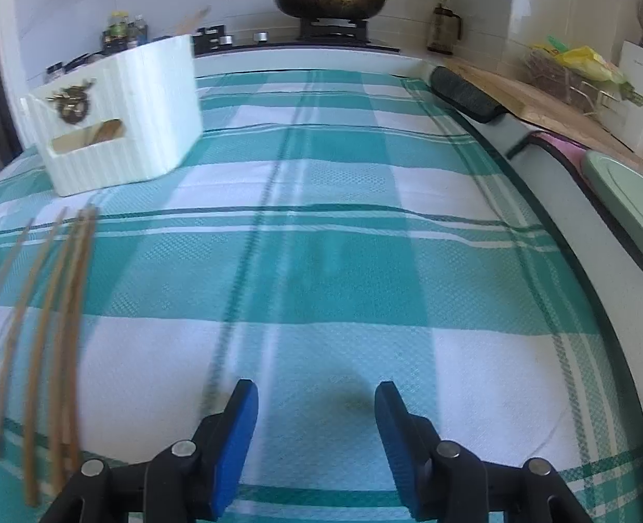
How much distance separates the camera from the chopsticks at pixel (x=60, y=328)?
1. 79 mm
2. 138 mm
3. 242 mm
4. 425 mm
2. 138 mm
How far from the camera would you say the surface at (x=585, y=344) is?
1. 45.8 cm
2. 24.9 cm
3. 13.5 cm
3. 13.5 cm
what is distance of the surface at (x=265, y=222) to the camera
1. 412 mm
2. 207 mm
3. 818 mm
2. 207 mm
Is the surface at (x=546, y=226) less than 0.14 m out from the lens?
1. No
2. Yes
1. No
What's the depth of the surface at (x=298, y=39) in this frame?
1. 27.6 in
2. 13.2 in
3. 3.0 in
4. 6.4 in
1. 27.6 in
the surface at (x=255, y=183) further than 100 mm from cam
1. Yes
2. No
1. Yes
